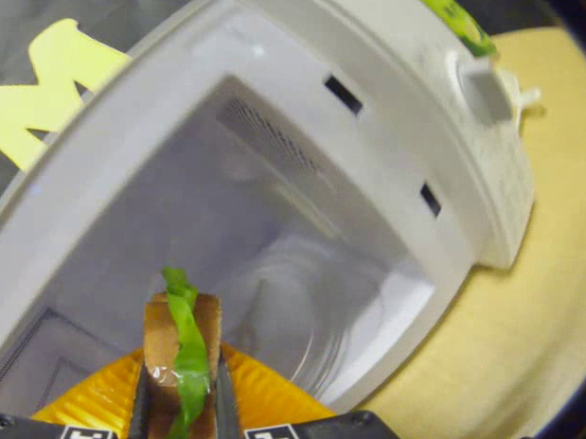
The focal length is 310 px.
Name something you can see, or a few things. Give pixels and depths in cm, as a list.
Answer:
- microwave oven (323, 117): 12.9 cm
- sandwich (180, 353): 10.2 cm

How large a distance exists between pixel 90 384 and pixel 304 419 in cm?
8.0

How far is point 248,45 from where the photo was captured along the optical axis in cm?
10.8

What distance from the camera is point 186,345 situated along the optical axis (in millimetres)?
104

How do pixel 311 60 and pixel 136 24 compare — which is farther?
pixel 136 24

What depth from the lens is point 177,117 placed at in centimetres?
9.9

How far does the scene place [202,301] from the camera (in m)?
0.122

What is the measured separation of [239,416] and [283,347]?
16.7 centimetres

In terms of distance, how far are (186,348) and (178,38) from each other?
5.54 inches

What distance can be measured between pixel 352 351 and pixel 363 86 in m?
0.183

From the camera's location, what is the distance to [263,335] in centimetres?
26.0

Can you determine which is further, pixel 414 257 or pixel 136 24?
pixel 136 24

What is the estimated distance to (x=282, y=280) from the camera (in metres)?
0.305

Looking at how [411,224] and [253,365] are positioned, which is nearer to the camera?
[253,365]

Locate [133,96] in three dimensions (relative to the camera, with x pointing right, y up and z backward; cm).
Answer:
(-5.3, 5.2, -8.9)

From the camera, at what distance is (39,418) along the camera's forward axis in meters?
0.047

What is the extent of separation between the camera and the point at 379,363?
0.182 meters

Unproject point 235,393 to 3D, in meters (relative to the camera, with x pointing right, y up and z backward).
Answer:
(-0.015, -0.073, -0.094)
